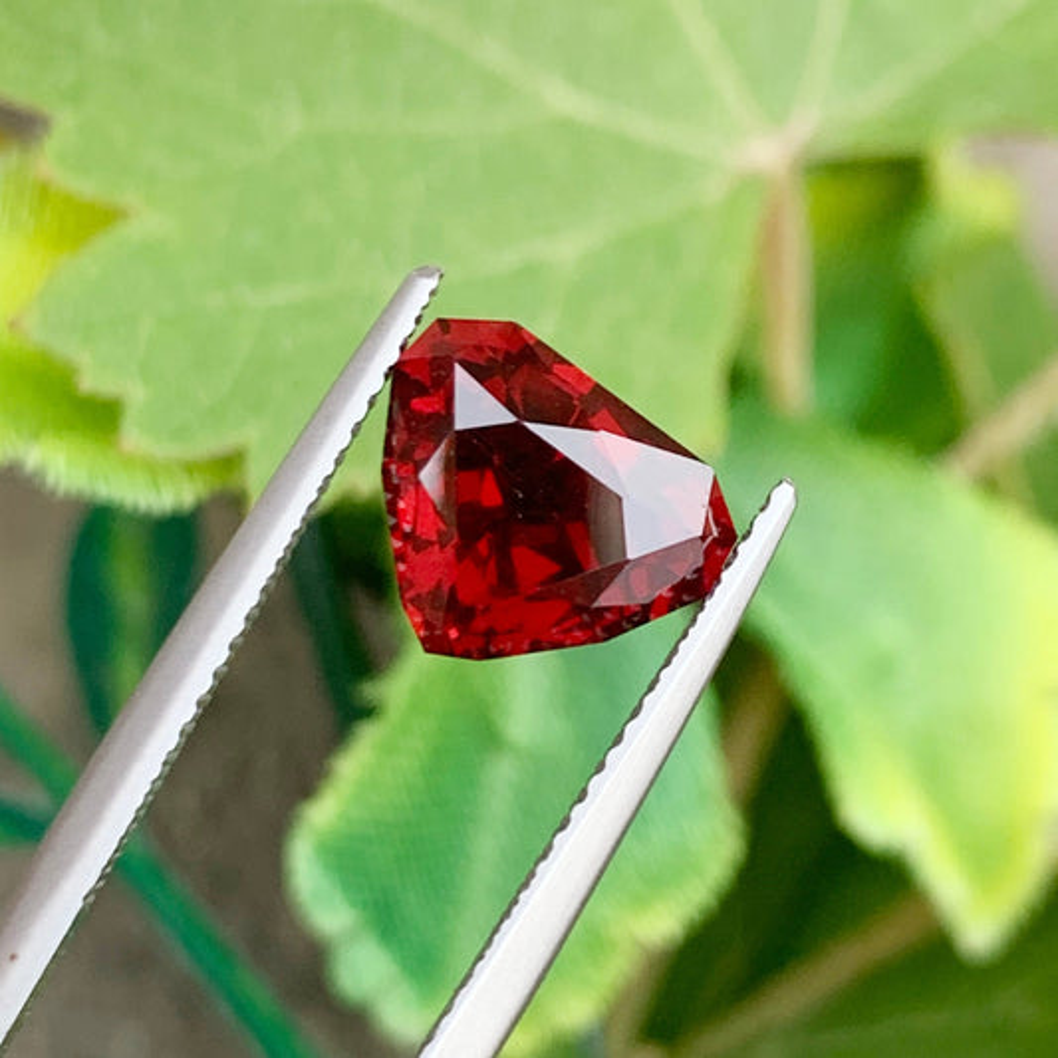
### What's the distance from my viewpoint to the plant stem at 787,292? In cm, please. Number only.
9.5

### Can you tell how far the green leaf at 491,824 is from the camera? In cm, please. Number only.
8.9

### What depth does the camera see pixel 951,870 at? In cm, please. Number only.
8.9

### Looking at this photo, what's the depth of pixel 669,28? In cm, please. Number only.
8.8

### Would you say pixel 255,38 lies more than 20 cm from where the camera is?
Nope

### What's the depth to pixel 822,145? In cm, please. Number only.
9.2

